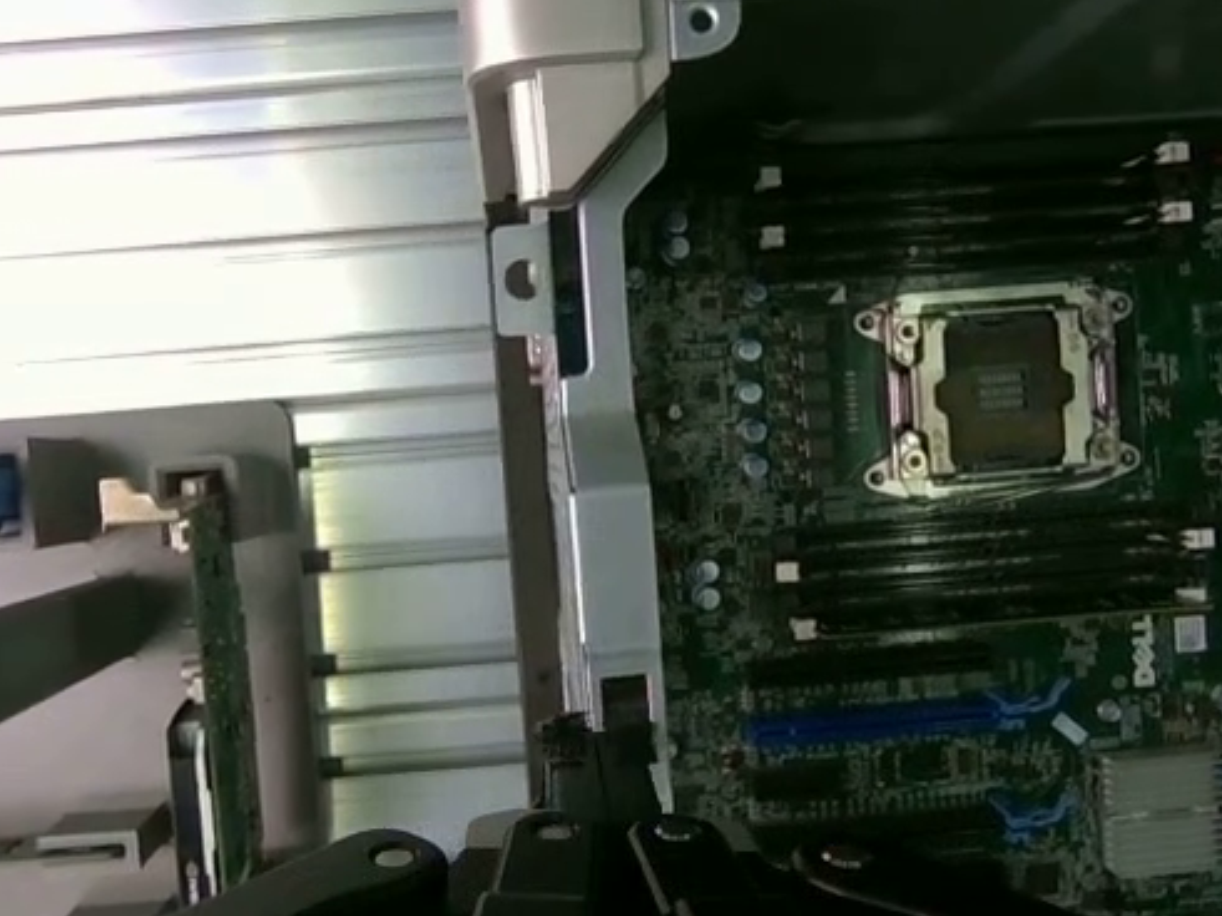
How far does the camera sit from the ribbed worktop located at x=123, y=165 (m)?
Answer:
0.363 m.
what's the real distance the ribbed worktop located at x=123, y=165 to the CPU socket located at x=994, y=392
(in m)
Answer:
0.330 m.
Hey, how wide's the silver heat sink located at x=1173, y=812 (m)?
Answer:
0.046 m.
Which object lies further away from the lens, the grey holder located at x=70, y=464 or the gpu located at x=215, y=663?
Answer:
The grey holder.
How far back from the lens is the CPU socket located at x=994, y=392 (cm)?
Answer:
34.9 cm.
